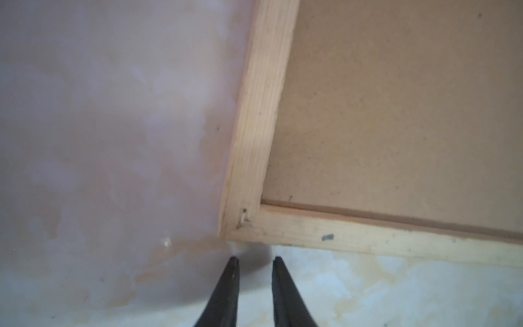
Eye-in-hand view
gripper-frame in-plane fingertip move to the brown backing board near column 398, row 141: 8 centimeters to the right; 5 centimeters up
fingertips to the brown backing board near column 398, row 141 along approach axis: 3 centimeters
